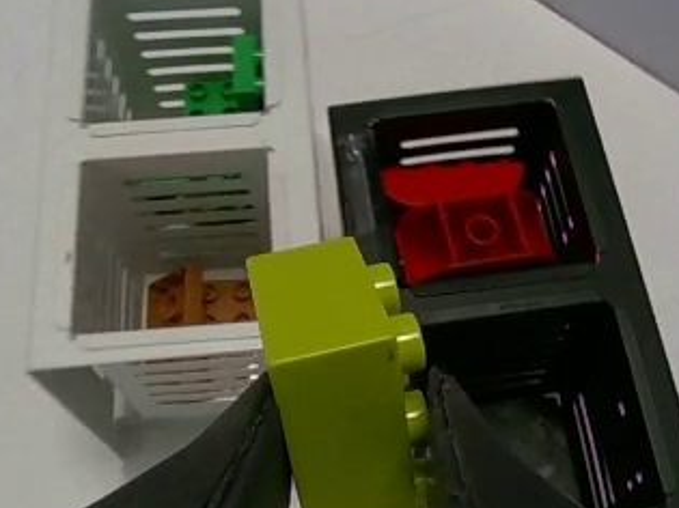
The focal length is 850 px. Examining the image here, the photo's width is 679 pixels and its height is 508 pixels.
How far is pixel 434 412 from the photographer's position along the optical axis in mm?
126

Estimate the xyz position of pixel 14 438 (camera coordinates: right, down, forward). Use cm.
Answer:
(-16.1, 9.1, 42.3)

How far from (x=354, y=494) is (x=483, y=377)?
9.15 inches

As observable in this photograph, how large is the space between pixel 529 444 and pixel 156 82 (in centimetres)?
25.8

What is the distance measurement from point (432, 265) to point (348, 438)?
207mm

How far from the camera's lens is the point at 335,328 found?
0.415ft

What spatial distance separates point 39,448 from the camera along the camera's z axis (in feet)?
1.379

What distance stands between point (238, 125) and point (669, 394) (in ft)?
0.634

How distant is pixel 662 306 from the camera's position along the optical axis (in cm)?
43.9

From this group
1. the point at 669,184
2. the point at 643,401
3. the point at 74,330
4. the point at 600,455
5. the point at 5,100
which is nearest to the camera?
the point at 643,401

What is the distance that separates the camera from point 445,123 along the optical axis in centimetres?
34.9

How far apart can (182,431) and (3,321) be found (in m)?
0.117

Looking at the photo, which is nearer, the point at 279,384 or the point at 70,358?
the point at 279,384

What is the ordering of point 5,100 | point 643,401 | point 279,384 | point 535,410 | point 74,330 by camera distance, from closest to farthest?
point 279,384 → point 643,401 → point 74,330 → point 535,410 → point 5,100

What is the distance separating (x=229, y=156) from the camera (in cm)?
34.2

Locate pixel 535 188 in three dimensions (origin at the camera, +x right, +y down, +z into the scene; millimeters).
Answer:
(85, -28, 363)

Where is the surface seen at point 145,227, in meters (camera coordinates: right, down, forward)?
(-0.086, -0.012, 0.384)

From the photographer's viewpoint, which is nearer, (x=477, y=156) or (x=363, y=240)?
(x=363, y=240)

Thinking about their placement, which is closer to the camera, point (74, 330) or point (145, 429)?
point (74, 330)

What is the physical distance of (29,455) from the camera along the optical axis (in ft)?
1.374

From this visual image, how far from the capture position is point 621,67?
1.687 ft

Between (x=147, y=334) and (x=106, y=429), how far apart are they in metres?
0.096

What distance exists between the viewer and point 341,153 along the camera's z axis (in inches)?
13.25
